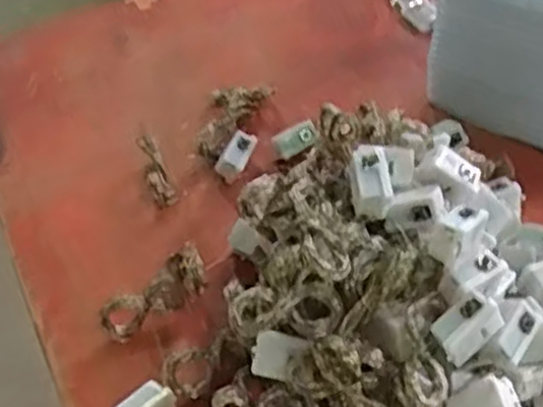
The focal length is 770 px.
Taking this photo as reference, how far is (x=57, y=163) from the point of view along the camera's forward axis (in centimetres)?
49.0

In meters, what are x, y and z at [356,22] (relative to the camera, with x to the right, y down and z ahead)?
(0.061, -0.129, 0.548)

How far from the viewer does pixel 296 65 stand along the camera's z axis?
0.536 metres

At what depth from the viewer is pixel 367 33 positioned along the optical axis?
21.17 inches

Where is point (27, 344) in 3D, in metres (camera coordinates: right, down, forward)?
(-0.287, 0.167, 0.952)

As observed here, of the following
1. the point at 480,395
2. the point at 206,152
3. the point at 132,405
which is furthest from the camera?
the point at 206,152

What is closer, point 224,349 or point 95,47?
point 224,349

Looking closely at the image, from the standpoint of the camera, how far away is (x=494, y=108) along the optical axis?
1.495ft

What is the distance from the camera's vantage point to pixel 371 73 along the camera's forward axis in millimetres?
514

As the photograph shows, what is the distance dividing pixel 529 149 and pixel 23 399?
0.708m

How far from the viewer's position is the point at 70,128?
502 mm

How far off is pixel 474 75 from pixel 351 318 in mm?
202

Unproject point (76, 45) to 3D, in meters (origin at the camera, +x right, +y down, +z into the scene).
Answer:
(-0.133, -0.109, 0.548)

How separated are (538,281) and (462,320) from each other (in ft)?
0.258

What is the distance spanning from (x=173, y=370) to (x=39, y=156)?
190 millimetres

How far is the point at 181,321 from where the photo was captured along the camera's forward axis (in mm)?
405

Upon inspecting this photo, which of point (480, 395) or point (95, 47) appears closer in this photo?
point (480, 395)

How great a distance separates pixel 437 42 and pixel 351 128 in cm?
11.7

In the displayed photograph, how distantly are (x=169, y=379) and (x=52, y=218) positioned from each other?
14.0 centimetres

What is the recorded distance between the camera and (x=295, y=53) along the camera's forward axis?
54.2 cm

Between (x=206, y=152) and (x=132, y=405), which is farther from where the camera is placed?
(x=206, y=152)

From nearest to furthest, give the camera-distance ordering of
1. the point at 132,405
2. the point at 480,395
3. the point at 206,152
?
the point at 480,395, the point at 132,405, the point at 206,152

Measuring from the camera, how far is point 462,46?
1.449 feet
